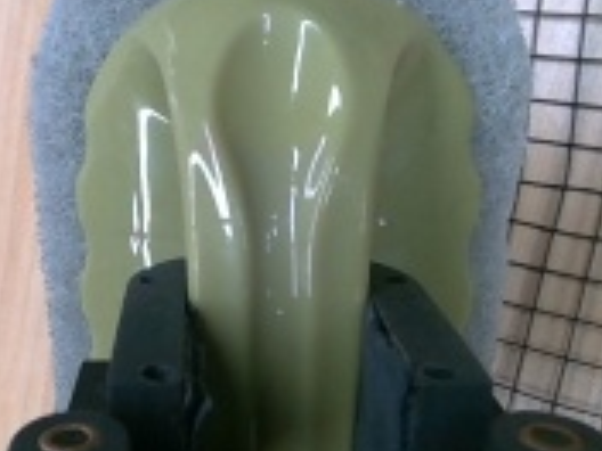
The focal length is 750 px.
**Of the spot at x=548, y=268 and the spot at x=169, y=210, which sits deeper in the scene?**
My answer is the spot at x=548, y=268.

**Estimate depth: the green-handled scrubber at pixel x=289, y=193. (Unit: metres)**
That's 0.09 metres.

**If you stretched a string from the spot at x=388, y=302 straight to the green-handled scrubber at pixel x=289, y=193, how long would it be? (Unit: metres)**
The distance is about 0.02 metres.

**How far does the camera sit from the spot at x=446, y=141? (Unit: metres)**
Depth: 0.10 metres.

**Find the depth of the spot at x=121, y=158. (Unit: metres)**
I'd estimate 0.11 metres.

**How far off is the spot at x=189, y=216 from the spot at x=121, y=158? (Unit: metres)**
I get 0.02 metres.

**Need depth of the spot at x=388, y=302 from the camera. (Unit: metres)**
That's 0.09 metres.

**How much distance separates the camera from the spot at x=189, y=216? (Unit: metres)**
0.09 metres.

